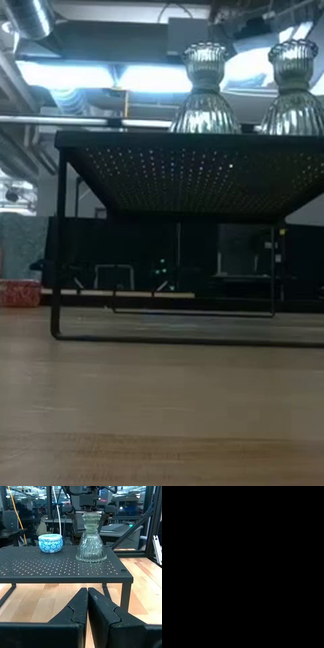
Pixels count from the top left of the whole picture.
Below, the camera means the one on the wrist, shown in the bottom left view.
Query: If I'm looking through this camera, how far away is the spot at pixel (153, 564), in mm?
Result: 702mm
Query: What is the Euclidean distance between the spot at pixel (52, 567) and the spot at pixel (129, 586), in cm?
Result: 14.6cm
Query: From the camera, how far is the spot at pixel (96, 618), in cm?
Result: 7.7cm
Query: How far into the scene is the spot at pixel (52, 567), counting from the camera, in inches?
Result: 11.2in
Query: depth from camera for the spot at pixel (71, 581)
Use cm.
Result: 24.7cm
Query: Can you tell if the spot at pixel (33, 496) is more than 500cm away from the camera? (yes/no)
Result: no
